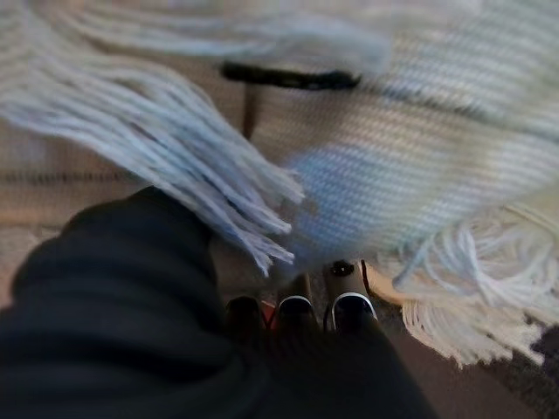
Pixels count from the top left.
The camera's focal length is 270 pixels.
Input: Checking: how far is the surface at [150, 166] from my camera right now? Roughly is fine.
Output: Roughly 7 cm.
